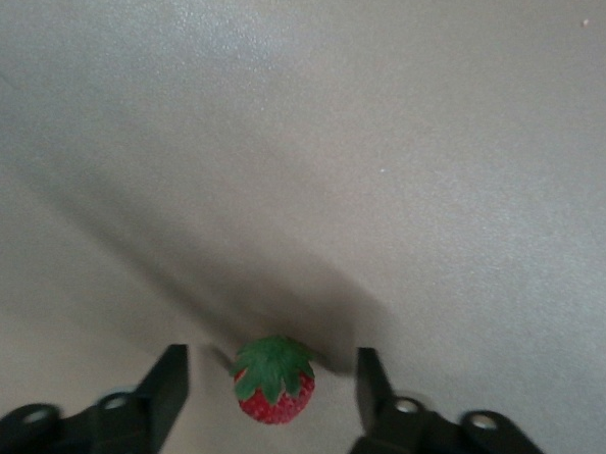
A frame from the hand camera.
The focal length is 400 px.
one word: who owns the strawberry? Unknown
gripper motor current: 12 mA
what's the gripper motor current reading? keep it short 12 mA
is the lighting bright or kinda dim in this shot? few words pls Fairly dim, with soft shadows
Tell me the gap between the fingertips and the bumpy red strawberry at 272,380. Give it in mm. 21 millimeters
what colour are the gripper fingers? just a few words Black
